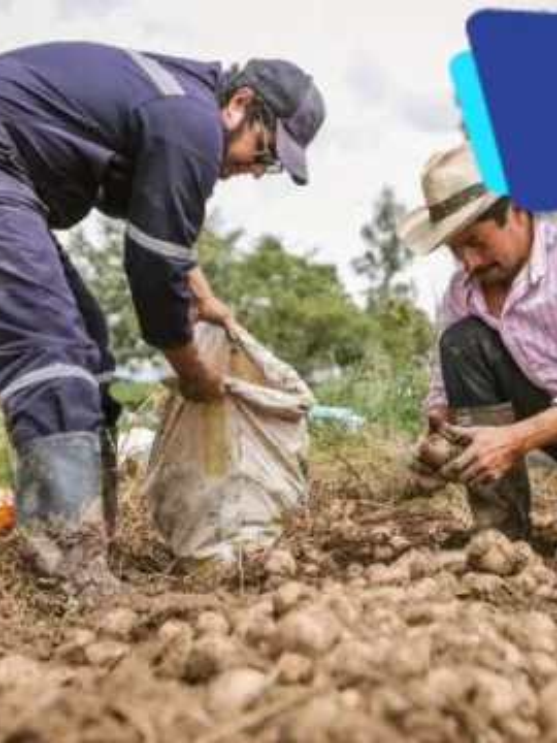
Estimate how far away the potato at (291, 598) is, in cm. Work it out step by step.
Opposite edges: (273, 613), (311, 588)
Physical size: about 7.4 cm
Size in pixels = sqrt((311 - 273)^2 + (613 - 588)^2) = 45 px
Focal length: about 1090 px
Distance from the camera = focal length * physical size / size in pixels = 1090 * 7.4 / 45 = 179.2 cm
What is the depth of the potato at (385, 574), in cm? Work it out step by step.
Opposite edges: (366, 574), (410, 574)
Physical size: about 9.0 cm
Size in pixels = 410 - 366 = 44 px
Distance from the camera = focal length * physical size / size in pixels = 1090 * 9.0 / 44 = 223.0 cm
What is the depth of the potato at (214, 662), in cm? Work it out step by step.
Opposite edges: (181, 677), (235, 642)
Physical size: about 9.4 cm
Size in pixels = sqrt((235 - 181)^2 + (677 - 642)^2) = 64 px
Distance from the camera = focal length * physical size / size in pixels = 1090 * 9.4 / 64 = 160.1 cm
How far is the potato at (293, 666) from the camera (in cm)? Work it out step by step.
Opposite edges: (274, 668), (313, 668)
Physical size: about 5.5 cm
Size in pixels = 313 - 274 = 39 px
Distance from the camera = focal length * physical size / size in pixels = 1090 * 5.5 / 39 = 153.7 cm
